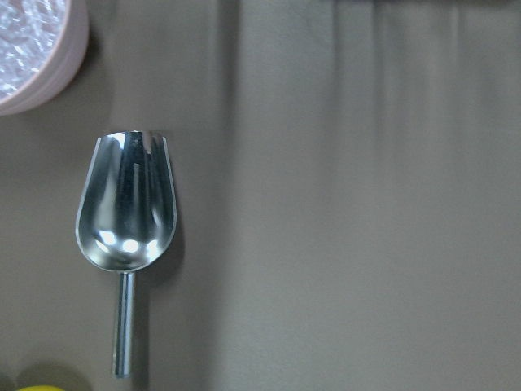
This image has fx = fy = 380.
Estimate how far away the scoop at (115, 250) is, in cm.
36.1
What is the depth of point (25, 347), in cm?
40.3
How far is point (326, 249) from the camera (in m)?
0.391
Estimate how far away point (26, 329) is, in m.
0.404
